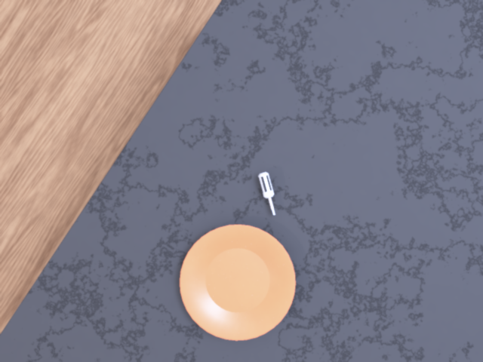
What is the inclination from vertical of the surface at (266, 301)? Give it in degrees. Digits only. 69
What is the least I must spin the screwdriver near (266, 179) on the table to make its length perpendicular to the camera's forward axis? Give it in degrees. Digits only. 75
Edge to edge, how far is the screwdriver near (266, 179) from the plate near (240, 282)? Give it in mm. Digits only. 31
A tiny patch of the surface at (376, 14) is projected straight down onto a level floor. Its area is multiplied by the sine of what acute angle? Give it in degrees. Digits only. 90
